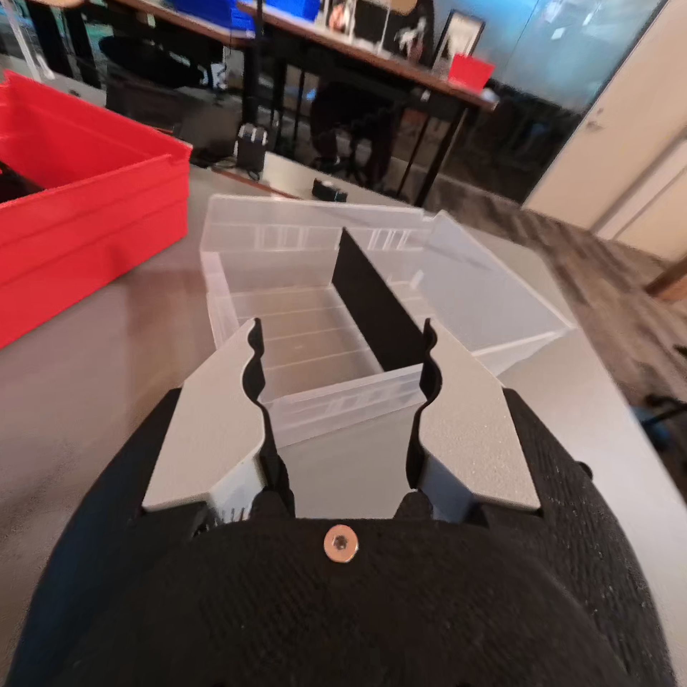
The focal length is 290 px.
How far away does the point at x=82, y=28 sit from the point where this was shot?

Its depth is about 1.65m.

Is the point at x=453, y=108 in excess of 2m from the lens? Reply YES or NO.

NO

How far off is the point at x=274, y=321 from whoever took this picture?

The point at x=274, y=321 sits about 0.31m away.

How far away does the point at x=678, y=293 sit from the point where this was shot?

That's 2.57m.

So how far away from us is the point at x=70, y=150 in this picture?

Maybe 0.33m.

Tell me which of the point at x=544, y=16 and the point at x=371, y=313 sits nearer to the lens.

The point at x=371, y=313, by the look of it.

